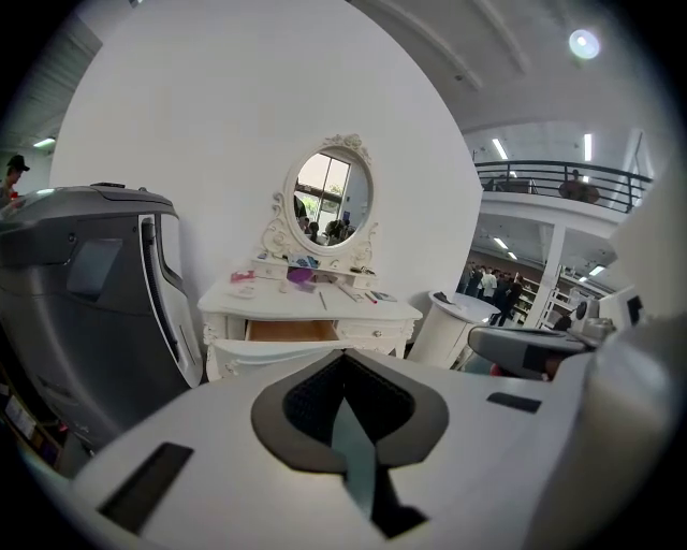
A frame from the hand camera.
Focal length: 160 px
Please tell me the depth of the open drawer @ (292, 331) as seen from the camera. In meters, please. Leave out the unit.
0.656

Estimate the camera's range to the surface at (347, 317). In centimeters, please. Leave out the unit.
61.0

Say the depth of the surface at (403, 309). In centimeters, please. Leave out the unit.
81.2

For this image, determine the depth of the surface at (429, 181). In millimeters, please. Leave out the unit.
1068

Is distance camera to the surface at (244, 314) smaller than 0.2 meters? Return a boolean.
false

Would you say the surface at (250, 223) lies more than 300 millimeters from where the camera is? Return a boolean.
true

